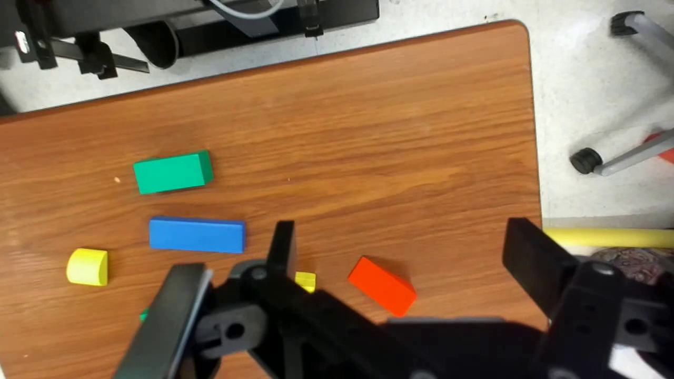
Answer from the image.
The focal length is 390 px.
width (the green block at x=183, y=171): 2.9 cm
